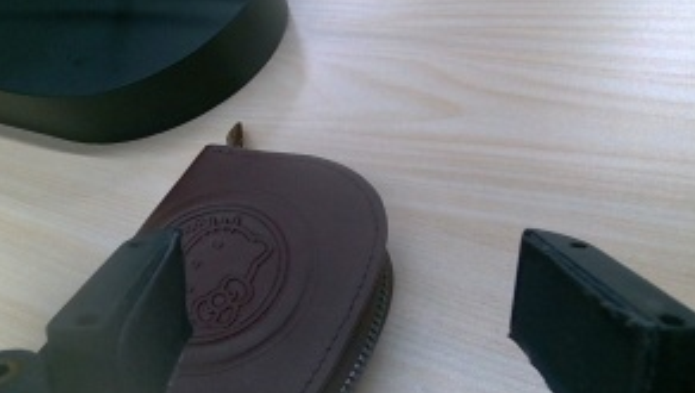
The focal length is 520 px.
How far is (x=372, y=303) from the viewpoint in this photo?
0.141 m

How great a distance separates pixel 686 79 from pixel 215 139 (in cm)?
18.4

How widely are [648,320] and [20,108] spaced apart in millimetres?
264

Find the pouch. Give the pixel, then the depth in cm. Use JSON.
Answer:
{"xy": [270, 310], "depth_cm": 13.9}

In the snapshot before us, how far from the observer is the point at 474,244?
0.174 meters

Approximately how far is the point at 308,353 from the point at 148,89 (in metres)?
0.144

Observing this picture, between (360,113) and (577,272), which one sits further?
(360,113)

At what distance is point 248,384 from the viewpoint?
12.6 centimetres

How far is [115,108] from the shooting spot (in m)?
0.220

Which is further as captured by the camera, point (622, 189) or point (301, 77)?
point (301, 77)

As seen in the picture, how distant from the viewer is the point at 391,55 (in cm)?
24.1

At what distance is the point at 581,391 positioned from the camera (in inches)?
3.17

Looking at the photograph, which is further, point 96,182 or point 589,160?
point 96,182

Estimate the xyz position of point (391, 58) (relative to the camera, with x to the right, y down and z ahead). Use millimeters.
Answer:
(19, -62, 239)

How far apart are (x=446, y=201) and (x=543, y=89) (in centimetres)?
6.5

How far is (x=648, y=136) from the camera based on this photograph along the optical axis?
0.189 m

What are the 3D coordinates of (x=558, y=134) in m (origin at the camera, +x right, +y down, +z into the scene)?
(0.076, -0.022, 0.196)

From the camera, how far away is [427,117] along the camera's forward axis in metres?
0.213
